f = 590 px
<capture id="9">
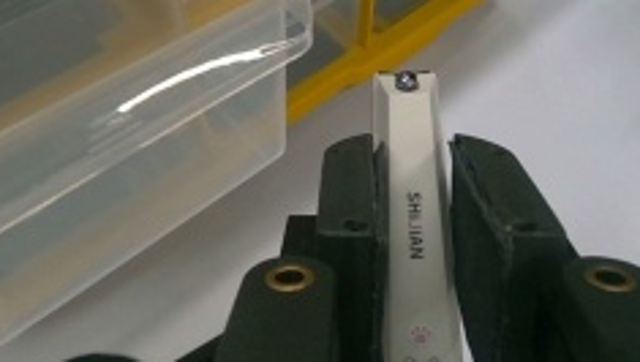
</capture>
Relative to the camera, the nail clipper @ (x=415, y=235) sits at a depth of 9.0 centimetres.
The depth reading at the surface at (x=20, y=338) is 29.7 centimetres.
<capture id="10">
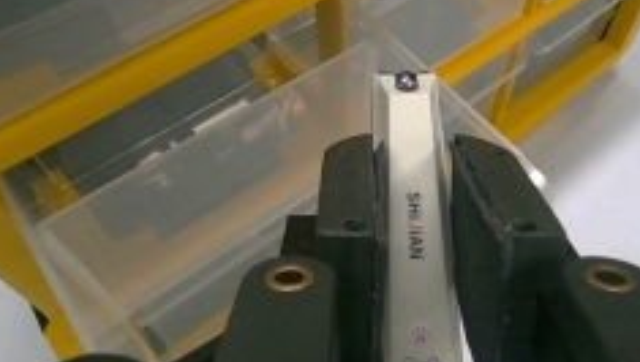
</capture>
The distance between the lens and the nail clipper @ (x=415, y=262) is 8.8 centimetres.
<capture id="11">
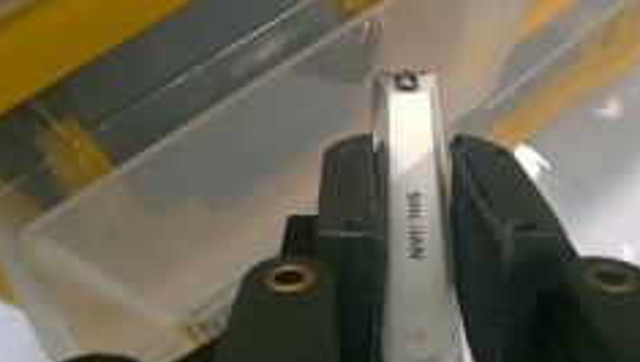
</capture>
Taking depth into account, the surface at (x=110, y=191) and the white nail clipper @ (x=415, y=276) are 5.1 centimetres apart.
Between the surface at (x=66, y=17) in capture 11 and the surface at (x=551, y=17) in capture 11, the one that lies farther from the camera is the surface at (x=551, y=17) in capture 11.
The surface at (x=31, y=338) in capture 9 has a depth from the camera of 29.7 centimetres.
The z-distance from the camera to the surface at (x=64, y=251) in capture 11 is 10.2 centimetres.
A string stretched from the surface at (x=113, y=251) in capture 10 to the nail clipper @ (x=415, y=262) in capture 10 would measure 12.3 centimetres.
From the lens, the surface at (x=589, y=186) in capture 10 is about 37.7 centimetres away.
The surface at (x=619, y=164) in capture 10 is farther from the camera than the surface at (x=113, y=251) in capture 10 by 20.2 centimetres.
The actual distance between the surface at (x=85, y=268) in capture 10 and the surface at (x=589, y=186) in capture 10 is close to 31.7 centimetres.
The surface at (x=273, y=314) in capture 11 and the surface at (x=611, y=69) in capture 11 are 29.9 centimetres apart.
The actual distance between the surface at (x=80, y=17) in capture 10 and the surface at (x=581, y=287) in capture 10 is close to 12.7 centimetres.
